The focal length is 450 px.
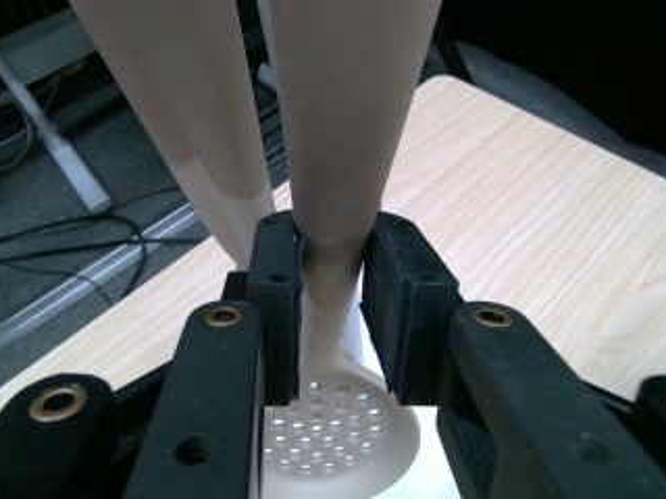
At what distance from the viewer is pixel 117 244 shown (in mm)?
1263

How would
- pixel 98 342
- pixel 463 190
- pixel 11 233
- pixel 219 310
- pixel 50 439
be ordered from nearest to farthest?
pixel 50 439 < pixel 219 310 < pixel 98 342 < pixel 463 190 < pixel 11 233

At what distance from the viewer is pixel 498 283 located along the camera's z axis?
446 millimetres

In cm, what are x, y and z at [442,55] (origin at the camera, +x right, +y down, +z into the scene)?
(34.2, -61.6, 144.9)

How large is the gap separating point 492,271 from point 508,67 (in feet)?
4.11

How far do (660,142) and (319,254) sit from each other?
1.42 m

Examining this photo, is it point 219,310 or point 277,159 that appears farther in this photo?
point 277,159

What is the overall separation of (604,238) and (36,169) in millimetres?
1634

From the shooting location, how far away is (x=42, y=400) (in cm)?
5.8

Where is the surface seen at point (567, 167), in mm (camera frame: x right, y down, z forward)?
(262, -93, 526)

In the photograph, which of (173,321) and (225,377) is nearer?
(225,377)

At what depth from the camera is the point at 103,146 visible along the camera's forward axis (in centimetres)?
150.1

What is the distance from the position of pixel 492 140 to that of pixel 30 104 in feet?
4.62

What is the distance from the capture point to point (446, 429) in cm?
8.2

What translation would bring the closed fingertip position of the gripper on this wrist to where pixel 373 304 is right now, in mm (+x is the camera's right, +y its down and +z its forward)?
(7, 6, -10)

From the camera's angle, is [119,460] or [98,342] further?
[98,342]

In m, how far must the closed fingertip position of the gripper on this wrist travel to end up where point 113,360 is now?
0.38

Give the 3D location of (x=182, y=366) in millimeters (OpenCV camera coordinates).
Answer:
(-21, 16, 62)

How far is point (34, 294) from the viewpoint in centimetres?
118.3

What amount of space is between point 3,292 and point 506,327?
1470 millimetres

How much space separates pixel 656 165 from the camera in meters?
1.23

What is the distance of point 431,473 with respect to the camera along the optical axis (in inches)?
13.50

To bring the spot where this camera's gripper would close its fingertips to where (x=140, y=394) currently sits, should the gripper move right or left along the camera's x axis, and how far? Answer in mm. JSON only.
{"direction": "left", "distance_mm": 32}

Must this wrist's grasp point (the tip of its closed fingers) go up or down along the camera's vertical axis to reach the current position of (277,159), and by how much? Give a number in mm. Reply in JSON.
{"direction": "up", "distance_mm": 296}

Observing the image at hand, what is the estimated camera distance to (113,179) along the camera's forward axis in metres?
1.41

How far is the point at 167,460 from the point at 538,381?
0.159 feet

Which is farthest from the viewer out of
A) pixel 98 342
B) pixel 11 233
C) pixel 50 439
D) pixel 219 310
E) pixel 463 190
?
pixel 11 233
